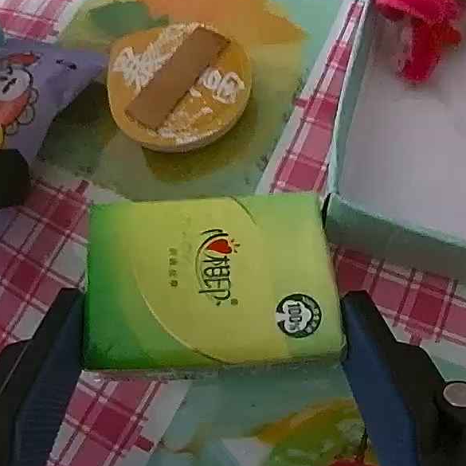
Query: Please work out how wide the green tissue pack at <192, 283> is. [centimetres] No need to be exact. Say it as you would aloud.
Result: six centimetres
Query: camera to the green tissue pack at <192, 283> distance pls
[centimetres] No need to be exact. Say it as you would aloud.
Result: twelve centimetres
